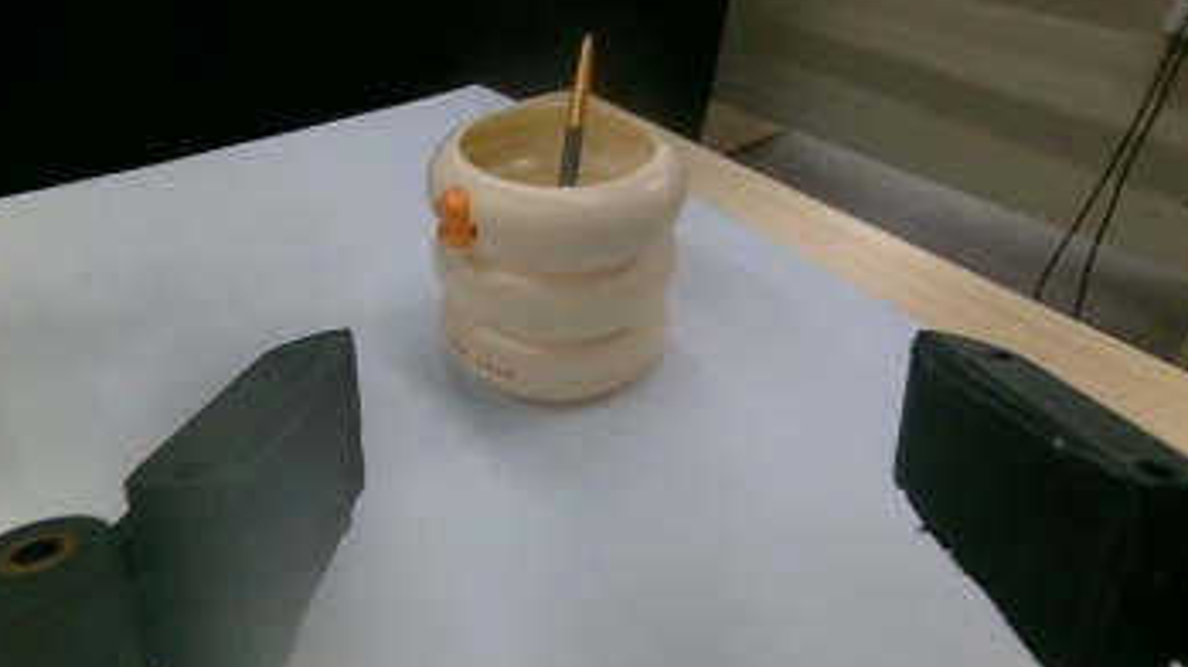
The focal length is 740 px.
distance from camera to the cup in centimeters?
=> 26.0
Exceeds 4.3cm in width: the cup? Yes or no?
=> yes
